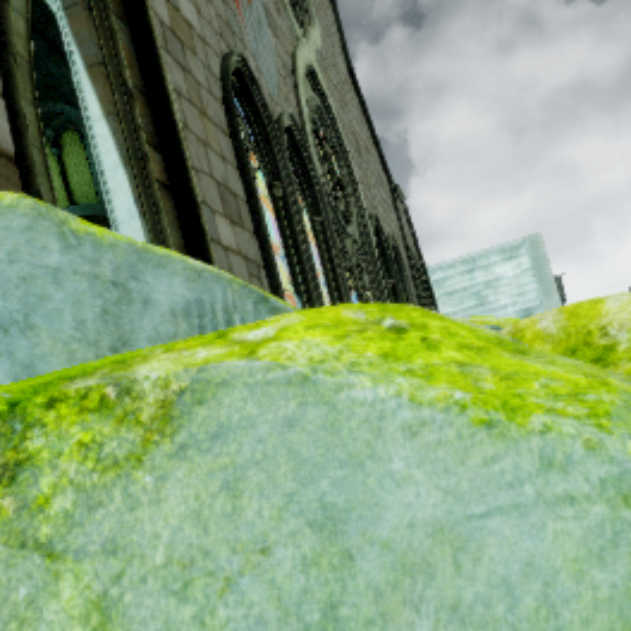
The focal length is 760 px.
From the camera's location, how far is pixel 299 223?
41.3ft

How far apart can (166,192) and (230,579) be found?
793 centimetres

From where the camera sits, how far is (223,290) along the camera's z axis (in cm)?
337

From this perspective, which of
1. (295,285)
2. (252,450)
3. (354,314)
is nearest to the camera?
(252,450)

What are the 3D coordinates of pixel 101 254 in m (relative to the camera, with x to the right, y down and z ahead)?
(-0.83, -0.21, 3.23)

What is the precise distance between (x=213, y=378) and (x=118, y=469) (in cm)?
23

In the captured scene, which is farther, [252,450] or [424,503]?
[252,450]

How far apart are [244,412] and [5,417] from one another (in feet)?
1.50

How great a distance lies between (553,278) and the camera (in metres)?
37.0

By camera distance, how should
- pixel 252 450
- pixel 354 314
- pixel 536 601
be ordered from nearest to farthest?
pixel 536 601 → pixel 252 450 → pixel 354 314

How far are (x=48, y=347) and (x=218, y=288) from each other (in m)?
0.73

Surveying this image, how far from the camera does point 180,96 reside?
940cm

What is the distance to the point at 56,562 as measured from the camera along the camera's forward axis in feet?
3.76

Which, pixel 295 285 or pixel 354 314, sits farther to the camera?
pixel 295 285

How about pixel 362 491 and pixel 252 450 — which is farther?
pixel 252 450

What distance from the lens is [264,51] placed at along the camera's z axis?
45.9ft

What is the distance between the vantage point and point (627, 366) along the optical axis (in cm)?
219

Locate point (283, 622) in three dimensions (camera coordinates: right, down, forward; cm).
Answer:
(-5, 44, 104)

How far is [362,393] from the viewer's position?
1229 millimetres

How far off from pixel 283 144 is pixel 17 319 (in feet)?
33.9

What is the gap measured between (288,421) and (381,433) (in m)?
0.16

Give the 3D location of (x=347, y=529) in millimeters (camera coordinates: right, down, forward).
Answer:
(48, 318, 1094)

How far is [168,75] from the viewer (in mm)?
9073
